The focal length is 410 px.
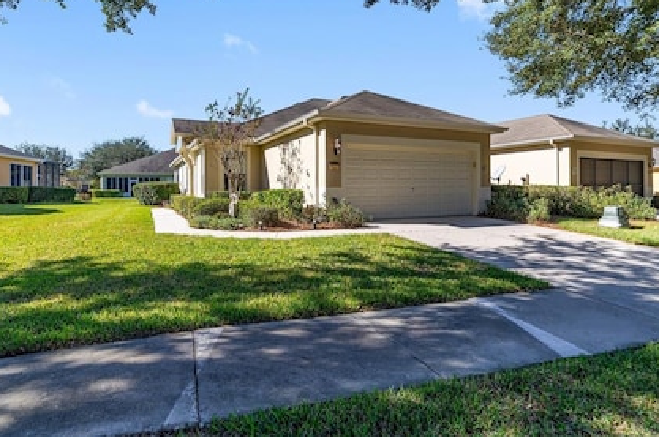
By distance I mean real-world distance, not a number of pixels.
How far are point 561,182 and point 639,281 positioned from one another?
12664 mm

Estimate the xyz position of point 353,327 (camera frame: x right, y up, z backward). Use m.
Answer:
(0.25, -1.08, -4.29)

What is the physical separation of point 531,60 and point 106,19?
9.28 meters

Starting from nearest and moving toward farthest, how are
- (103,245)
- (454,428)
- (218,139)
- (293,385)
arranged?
(454,428) → (293,385) → (103,245) → (218,139)

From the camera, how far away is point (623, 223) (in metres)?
11.9

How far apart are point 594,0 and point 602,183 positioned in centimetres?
1324

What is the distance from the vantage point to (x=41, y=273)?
6300 millimetres

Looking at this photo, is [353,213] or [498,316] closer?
[498,316]

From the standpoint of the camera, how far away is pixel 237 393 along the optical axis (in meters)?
3.01

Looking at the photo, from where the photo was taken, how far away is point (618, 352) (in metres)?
3.72

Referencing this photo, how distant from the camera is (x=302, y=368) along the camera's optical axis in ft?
11.2

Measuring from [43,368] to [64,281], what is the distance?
283 centimetres

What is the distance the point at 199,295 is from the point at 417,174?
10.1 m

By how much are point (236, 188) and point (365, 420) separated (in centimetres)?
1207

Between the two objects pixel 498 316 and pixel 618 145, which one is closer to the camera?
pixel 498 316

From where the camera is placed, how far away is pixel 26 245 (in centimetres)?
883

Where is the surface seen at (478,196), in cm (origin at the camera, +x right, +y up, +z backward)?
(532, 85, -1463)

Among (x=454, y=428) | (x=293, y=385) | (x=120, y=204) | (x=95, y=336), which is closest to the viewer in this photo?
(x=454, y=428)

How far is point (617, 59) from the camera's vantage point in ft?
27.2

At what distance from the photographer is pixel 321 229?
11.2 meters

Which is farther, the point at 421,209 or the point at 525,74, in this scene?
the point at 421,209

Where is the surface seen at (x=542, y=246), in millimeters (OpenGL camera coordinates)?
(4649, -580, -8962)

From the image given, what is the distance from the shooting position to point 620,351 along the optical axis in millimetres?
3760
